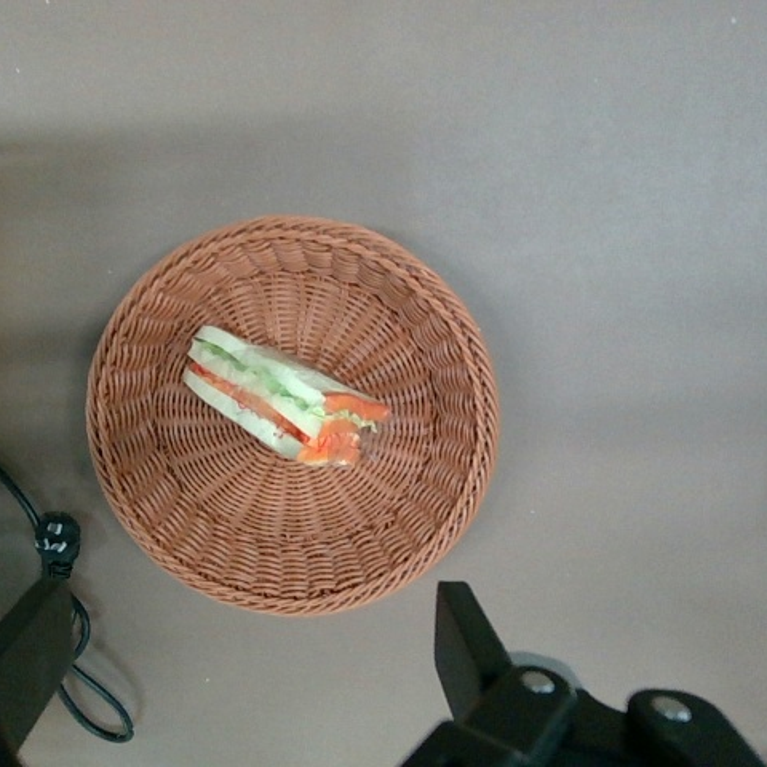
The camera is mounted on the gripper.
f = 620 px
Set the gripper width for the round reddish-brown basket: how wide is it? 11.6 inches
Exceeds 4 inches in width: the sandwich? No
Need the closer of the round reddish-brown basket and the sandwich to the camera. The sandwich
